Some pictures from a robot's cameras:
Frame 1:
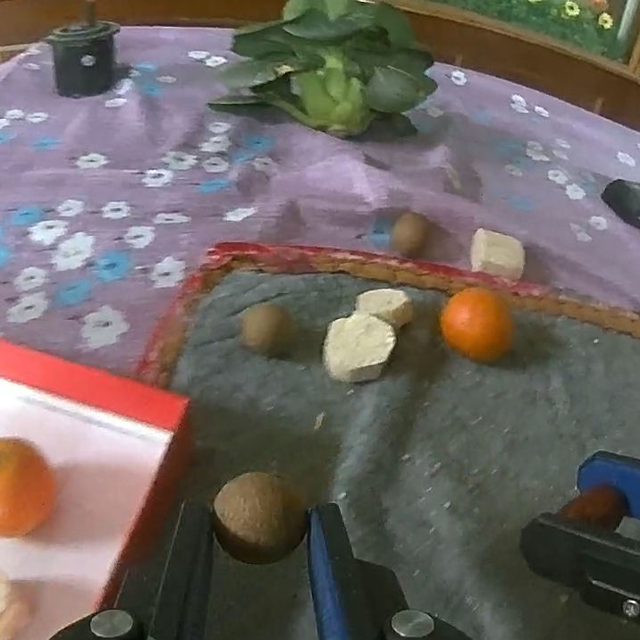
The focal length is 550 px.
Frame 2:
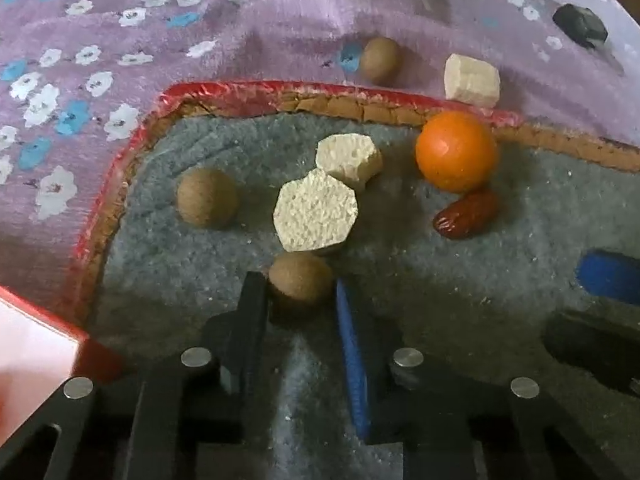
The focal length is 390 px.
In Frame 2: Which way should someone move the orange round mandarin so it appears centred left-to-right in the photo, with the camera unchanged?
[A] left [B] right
A

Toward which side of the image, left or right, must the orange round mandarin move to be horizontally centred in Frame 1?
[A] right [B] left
A

